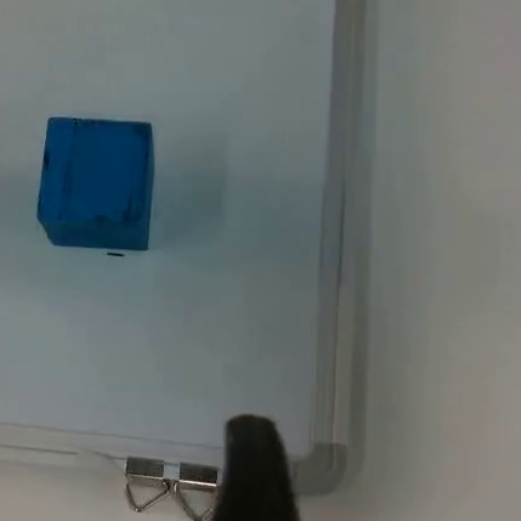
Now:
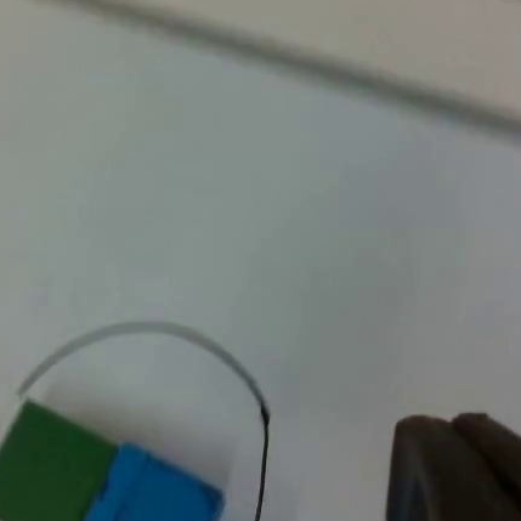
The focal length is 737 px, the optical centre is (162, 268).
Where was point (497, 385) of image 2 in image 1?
[152, 12]
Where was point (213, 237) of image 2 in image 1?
out of view
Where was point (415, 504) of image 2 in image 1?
on the gripper
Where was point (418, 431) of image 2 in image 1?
on the gripper
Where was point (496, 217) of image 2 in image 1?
out of view
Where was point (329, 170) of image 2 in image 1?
out of view
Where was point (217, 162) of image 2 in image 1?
out of view
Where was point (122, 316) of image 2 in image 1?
out of view
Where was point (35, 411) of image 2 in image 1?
out of view
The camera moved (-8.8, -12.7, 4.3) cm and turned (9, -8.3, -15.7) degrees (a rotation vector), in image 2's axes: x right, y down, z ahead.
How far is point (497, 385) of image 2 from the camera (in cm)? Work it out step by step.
Same point in image 1: (152, 12)
Lens distortion: small
Without the rotation = (152, 12) rotated by (-9, 8.3, 15.7) degrees = (309, 153)
Disparity in y = 153 - 385 = -232 px
Pixels from centre = 153 - 268 = -115 px
Depth = (focal length × move down - pixels from centre × move ahead) / disparity = (737 × (-12.7) - (-115) × 4.3) / (-232) = (-9359.9 - (-494.5)) / (-232) = -8865.4 / (-232) = 38.2 cm
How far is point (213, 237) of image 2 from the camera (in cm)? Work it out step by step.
Same point in image 1: out of view, so can't triangulate
Depth ≈ 43.6 cm
